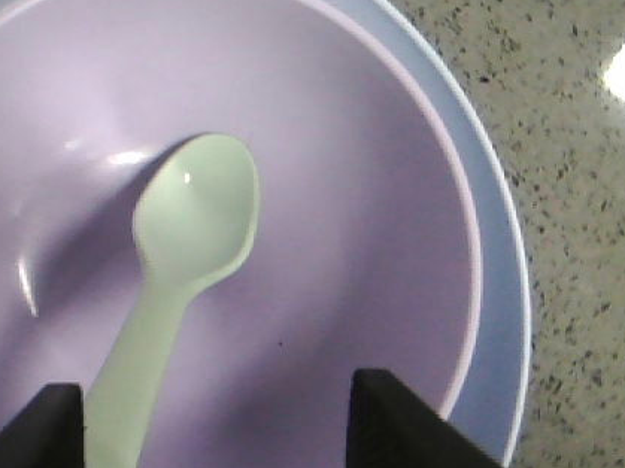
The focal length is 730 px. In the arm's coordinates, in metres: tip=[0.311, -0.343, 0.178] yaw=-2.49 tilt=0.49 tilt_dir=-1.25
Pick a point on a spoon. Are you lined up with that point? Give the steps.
Spoon: at (197, 207)
Going straight down, the gripper lands at: (173, 389)
Gap right in the picture ≈ 0.010 m
Gap up in the picture ≈ 0.045 m
Picture right, in the arm's axes = (cos(yaw), sin(yaw)) = (cos(-2.49), sin(-2.49)) = (-0.795, -0.606)
Picture up, in the arm's axes = (-sin(yaw), cos(yaw)) = (0.606, -0.795)
Move = gap right × picture right + gap up × picture up = 0.010 × (-0.795, -0.606) + 0.045 × (0.606, -0.795) = (0.019, -0.042) m
Goal = tip + move = (0.311, -0.343) + (0.019, -0.042) = (0.330, -0.385) m
Distance to move = √(0.019² + (-0.042)²) = 0.046 m
Lined up (within 0.02 m)? 0.046 ≥ 0.02, so no
